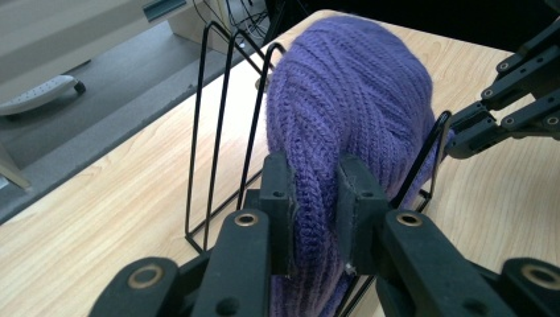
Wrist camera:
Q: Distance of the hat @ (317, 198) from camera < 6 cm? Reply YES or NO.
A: NO
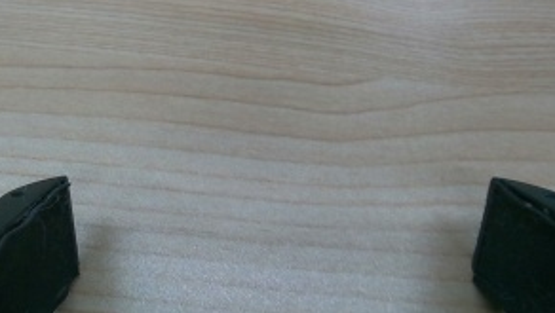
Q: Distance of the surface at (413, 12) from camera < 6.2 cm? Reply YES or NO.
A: NO
